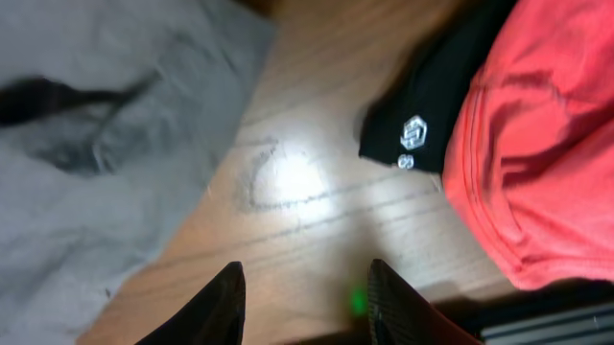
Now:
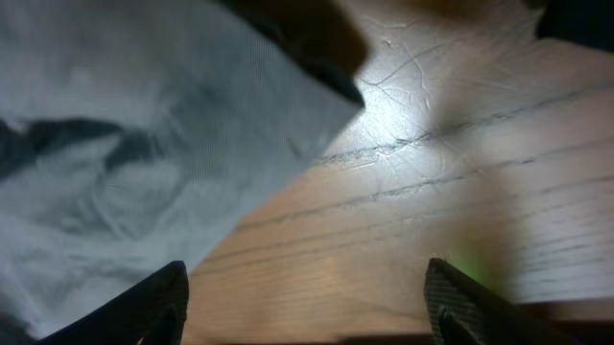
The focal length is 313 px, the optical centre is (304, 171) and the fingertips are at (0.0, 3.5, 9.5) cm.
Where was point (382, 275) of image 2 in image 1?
[301, 286]
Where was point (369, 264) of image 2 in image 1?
[293, 277]
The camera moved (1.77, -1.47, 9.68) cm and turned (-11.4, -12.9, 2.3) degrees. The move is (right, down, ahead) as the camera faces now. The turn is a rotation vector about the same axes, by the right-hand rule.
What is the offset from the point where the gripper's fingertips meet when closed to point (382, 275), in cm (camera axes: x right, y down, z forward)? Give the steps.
In image 1: (301, 286)
Lens distortion: small
Corrected for the turn = (301, 286) rotated by (11.4, 12.9, -2.3) degrees = (374, 220)
Shift in y = 220 - 275 = -55 px
Pixels from centre = 220 - 171 = 49 px
Depth = (focal length × move down - pixels from centre × move ahead) / shift = (313 × (-1.47) - 49 × 9.68) / (-55) = (-460.11 - 474.32) / (-55) = -934.43 / (-55) = 17.0 cm
Right of the camera = (x - centre x) × depth / focal length = (382 - 304) × 17.0 / 313 = 4.2 cm
Down from the camera = (y - centre y) × depth / focal length = (275 - 171) × 17.0 / 313 = 5.6 cm
Offset = (right, down, depth) - fingertips = (4.2, 5.6, 17.0) - (0.0, 3.5, 9.5) = (4.2, 2.1, 7.5) cm
Between the fingers? no
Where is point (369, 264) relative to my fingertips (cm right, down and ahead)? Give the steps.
In image 1: (293, 277)
Lens distortion: small
Corrected for the turn = (293, 277) rotated by (11.4, 12.9, -2.3) degrees = (366, 211)
Shift in y = 211 - 264 = -53 px
Pixels from centre = 211 - 171 = 40 px
Depth = (focal length × move down - pixels from centre × move ahead) / shift = (313 × (-1.47) - 40 × 9.68) / (-53) = (-460.11 - 387.2) / (-53) = -847.31 / (-53) = 16.0 cm
Right of the camera = (x - centre x) × depth / focal length = (369 - 304) × 16.0 / 313 = 3.3 cm
Down from the camera = (y - centre y) × depth / focal length = (264 - 171) × 16.0 / 313 = 4.8 cm
Offset = (right, down, depth) - fingertips = (3.3, 4.8, 16.0) - (0.0, 3.5, 9.5) = (3.3, 1.3, 6.5) cm
Between the fingers? no
